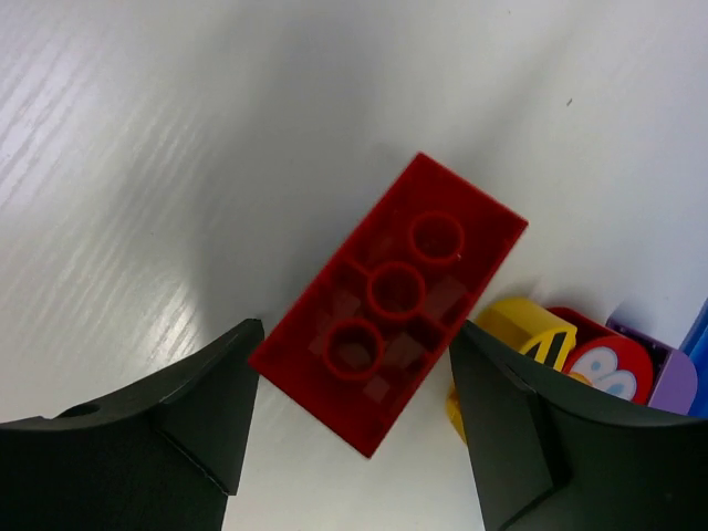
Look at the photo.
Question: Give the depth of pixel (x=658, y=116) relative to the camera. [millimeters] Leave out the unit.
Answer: 161

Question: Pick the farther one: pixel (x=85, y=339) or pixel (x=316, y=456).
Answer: pixel (x=316, y=456)

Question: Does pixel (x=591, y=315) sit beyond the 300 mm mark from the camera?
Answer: No.

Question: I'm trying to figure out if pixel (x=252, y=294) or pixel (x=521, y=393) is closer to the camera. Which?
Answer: pixel (x=521, y=393)

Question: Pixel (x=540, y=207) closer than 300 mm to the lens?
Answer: Yes.

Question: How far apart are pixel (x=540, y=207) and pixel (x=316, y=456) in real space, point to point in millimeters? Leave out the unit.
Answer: 128

